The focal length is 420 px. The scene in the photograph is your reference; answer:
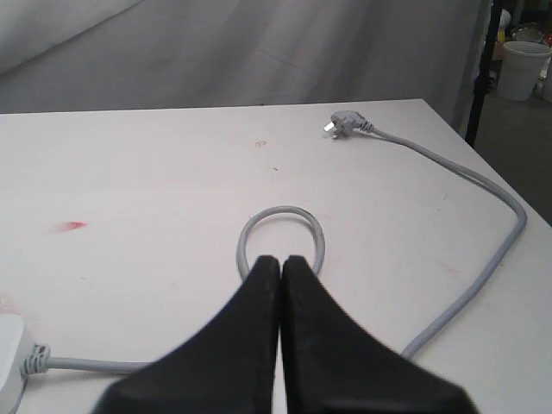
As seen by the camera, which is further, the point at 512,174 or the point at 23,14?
the point at 512,174

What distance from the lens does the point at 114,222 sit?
435 millimetres

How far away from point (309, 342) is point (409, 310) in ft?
0.978

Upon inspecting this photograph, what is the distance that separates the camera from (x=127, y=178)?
0.505 m

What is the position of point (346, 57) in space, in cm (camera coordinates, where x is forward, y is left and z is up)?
(96.4, -16.1, 30.2)

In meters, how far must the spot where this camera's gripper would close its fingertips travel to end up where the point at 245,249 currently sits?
0.282

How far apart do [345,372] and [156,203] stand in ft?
1.394

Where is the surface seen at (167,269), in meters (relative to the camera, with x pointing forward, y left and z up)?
(0.380, 0.095, -0.070)

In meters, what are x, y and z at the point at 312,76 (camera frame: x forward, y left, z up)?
(0.975, -0.086, 0.263)

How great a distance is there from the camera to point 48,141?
0.579 metres

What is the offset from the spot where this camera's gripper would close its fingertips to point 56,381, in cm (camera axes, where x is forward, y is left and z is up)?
(16.9, 14.9, -9.5)

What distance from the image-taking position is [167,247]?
0.403 meters

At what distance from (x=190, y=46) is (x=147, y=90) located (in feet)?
0.452

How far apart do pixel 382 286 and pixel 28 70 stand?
85.8 cm

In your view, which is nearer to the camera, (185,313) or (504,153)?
(185,313)

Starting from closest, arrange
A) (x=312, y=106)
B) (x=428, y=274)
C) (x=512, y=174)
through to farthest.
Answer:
(x=428, y=274), (x=312, y=106), (x=512, y=174)

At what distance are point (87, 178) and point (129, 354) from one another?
262 millimetres

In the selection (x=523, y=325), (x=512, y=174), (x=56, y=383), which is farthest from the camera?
(x=512, y=174)

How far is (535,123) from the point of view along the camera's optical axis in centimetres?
247.9

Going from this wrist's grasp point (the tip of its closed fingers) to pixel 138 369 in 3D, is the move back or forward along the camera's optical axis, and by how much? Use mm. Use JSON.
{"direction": "forward", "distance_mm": 174}

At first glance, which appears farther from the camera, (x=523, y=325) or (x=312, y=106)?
(x=312, y=106)

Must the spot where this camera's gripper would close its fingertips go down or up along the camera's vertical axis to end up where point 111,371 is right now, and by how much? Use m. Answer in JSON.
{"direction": "down", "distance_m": 0.089}

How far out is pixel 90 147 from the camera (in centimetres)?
56.7

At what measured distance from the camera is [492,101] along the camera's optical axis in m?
2.753

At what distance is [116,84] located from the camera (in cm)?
92.9

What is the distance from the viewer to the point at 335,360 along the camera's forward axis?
6.6 centimetres

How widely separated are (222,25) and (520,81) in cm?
249.7
